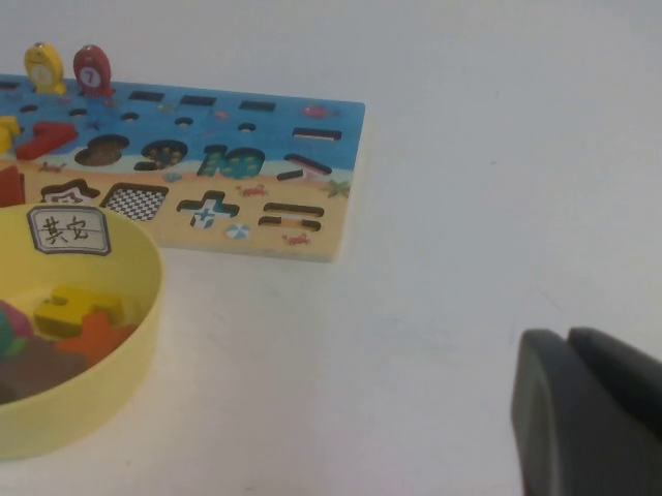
Q: Pick the farther one: the yellow bowl at column 133, row 310 or the spot at pixel column 270, row 197. Reply in plain English.
A: Comparing the spot at pixel column 270, row 197 and the yellow bowl at column 133, row 310, the more distant object is the spot at pixel column 270, row 197.
Q: Pick the farther one: the spot at pixel column 552, row 354 or the spot at pixel column 197, row 59. Reply in plain English.
A: Comparing the spot at pixel column 197, row 59 and the spot at pixel column 552, row 354, the more distant object is the spot at pixel column 197, row 59.
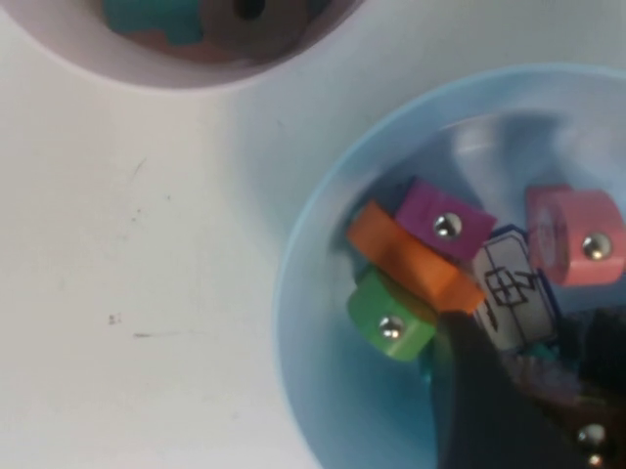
Q: Pick the farther one: the bowl at column 294, row 294 or the spot at pixel column 132, row 177. Reply in plain English.
A: Comparing the spot at pixel column 132, row 177 and the bowl at column 294, row 294, the more distant object is the spot at pixel column 132, row 177.
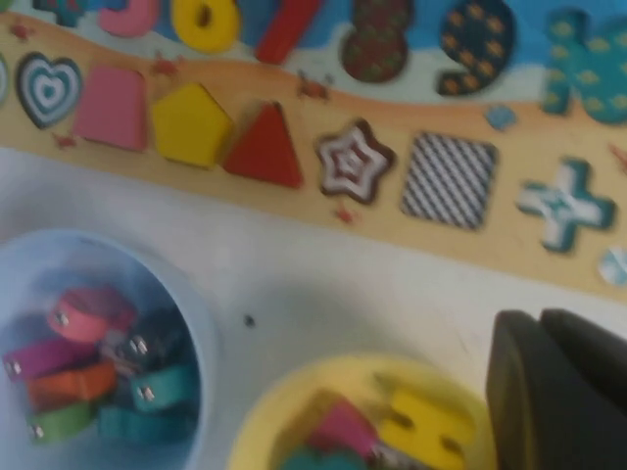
Q: Pick the farther one: the spot at pixel column 577, row 294 or the spot at pixel column 156, row 246. Reply in plain English.
A: Comparing the spot at pixel column 156, row 246 and the spot at pixel column 577, row 294, the more distant object is the spot at pixel column 156, row 246.
